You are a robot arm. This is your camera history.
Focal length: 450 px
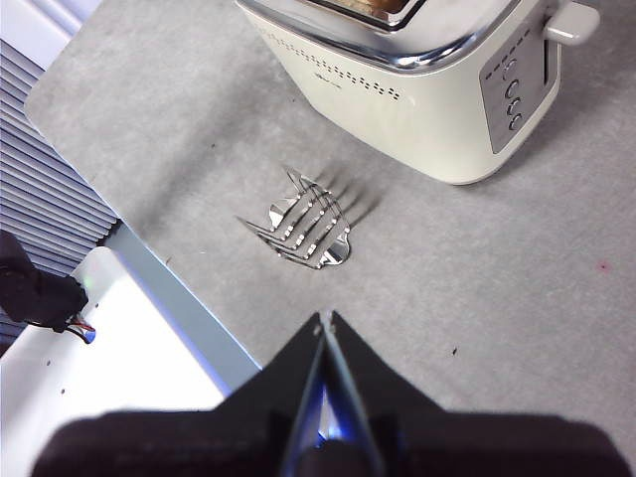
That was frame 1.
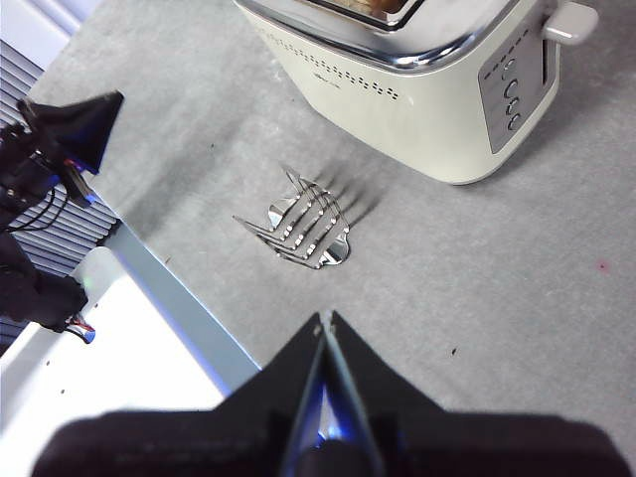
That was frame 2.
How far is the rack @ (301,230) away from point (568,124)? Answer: About 27.3 cm, straight-line.
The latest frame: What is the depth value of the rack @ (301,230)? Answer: Looks like 48.3 cm.
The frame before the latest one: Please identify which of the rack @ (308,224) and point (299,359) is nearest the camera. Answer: Should be point (299,359).
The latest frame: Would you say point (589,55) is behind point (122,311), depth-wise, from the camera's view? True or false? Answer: false
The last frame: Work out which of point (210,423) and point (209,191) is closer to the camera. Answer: That's point (210,423).
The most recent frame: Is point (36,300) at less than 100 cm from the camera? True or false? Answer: true
